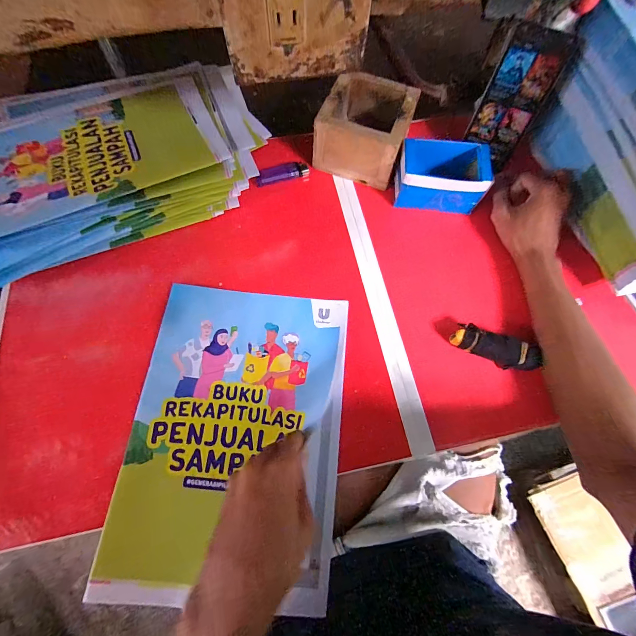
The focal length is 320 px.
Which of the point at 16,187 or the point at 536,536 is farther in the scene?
the point at 536,536

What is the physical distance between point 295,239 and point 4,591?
51.49 inches

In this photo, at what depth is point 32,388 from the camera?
357mm

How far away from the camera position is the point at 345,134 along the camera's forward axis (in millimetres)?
425

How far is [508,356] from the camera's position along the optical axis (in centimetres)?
37.7

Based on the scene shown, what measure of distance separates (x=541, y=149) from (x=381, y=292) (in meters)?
0.358

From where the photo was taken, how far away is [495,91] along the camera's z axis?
43.6 centimetres

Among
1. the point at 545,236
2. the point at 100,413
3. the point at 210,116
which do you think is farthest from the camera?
the point at 210,116

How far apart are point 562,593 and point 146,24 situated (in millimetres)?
1510

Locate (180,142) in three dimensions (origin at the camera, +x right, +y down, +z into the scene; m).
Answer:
(-0.177, -0.226, 0.410)

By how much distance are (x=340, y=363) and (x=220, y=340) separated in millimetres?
147

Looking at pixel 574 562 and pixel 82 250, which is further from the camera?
pixel 574 562

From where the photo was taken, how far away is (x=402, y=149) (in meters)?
0.435

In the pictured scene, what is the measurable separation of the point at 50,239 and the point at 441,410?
532 mm

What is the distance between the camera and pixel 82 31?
1.003ft

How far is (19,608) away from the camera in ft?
2.961

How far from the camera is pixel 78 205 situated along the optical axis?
14.25 inches

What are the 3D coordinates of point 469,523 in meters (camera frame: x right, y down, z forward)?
(0.200, 0.271, 0.419)

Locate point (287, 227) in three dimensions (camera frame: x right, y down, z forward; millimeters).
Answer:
(-43, -129, 450)

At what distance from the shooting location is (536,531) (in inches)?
37.60

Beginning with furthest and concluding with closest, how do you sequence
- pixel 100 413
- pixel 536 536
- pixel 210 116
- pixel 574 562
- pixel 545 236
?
pixel 536 536 → pixel 574 562 → pixel 210 116 → pixel 545 236 → pixel 100 413

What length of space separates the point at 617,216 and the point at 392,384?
33.8cm

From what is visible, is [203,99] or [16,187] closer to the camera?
[16,187]
